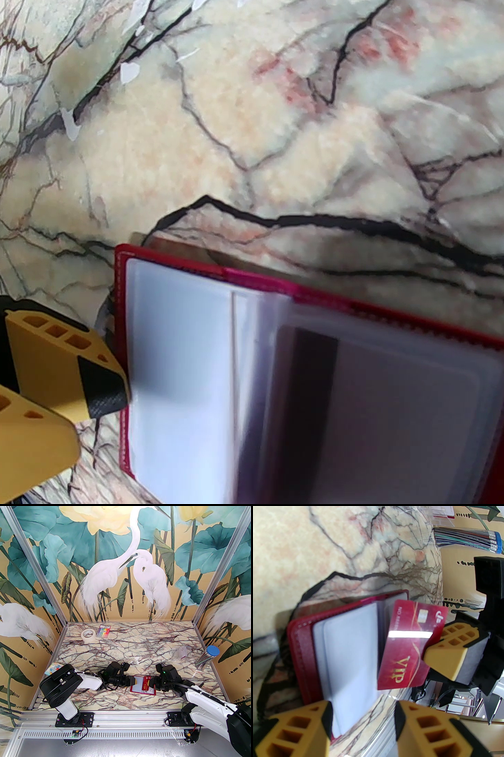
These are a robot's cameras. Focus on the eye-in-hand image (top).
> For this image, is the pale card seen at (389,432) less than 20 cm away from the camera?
Yes.
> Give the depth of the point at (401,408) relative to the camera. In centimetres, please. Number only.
9.5
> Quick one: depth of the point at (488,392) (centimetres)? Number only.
8.2
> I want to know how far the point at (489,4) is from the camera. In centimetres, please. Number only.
8.5
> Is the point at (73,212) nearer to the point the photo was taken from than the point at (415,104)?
No.
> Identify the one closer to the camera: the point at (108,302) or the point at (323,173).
point at (323,173)
